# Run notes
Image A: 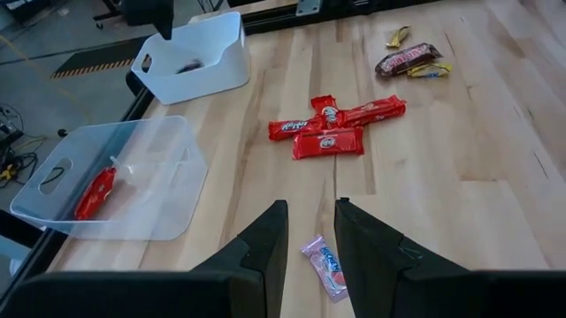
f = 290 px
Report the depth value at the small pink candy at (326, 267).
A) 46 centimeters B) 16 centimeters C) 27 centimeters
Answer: C)
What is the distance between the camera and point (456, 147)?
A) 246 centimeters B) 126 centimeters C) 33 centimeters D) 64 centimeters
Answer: C)
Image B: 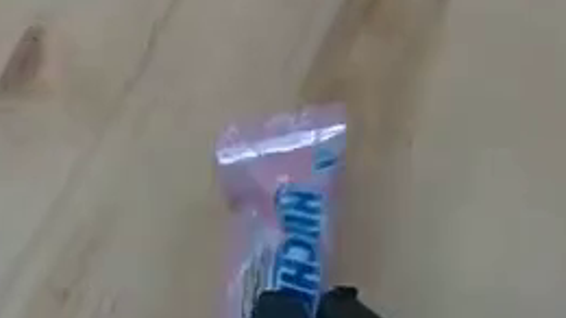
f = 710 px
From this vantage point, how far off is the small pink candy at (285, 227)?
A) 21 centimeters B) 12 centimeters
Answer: B)
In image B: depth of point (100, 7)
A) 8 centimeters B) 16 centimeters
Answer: B)
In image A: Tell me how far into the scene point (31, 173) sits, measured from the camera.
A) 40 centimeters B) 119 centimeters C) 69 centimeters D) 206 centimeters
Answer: D)
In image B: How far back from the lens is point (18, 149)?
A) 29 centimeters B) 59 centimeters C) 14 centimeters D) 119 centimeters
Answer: C)
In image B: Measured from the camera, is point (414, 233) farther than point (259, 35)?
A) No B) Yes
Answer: A)
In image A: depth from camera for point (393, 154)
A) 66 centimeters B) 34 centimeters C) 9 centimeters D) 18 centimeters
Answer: B)
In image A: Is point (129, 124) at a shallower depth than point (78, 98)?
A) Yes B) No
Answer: A)
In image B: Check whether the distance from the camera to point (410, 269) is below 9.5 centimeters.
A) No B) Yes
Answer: A)
